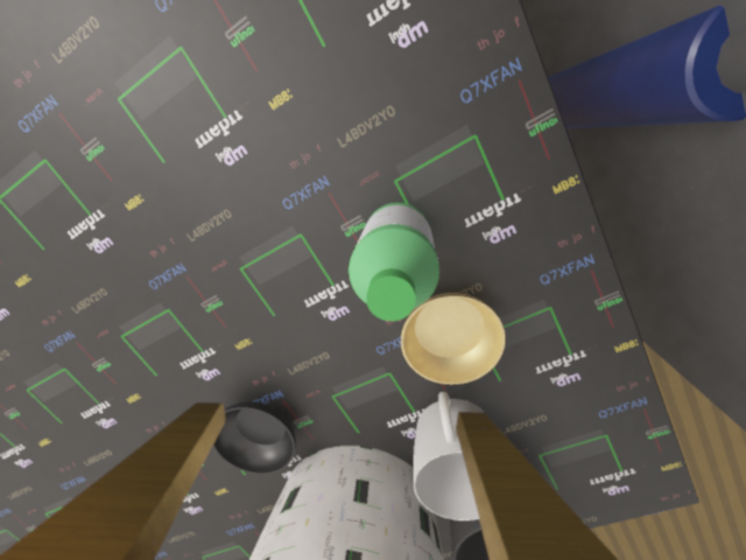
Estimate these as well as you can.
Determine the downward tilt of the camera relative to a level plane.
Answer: 67 deg
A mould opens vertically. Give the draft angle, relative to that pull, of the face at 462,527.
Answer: 1 deg
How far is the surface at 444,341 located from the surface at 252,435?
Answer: 28.6 centimetres
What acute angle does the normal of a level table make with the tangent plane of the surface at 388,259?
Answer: 34 deg
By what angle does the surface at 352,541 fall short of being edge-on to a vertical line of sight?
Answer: 3 deg
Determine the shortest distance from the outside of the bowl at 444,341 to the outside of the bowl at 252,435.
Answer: 17.3 centimetres
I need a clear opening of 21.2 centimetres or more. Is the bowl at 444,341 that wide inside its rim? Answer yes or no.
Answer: no
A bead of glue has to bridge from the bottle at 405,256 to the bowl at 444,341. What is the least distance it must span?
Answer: 3.1 centimetres
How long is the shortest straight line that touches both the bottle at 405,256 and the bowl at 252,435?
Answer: 22.1 centimetres
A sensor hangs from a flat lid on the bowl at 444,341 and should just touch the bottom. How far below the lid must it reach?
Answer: 2.7 centimetres
